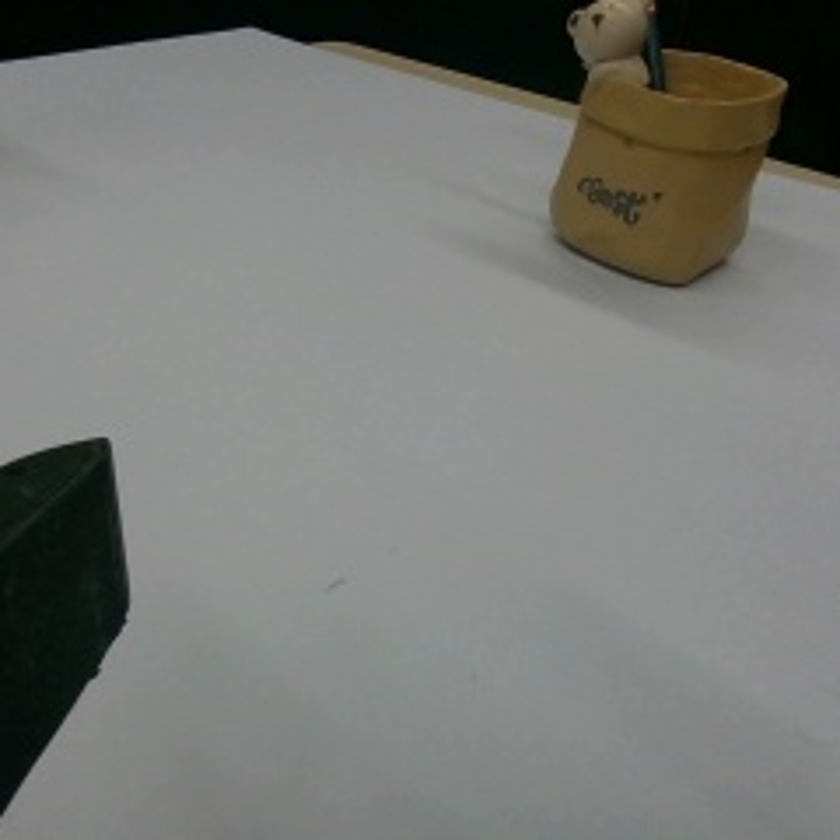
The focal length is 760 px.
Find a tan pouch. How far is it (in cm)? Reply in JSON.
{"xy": [652, 197], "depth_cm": 30.1}
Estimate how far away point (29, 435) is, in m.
0.231
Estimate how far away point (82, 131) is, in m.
0.446
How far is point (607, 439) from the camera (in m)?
0.243
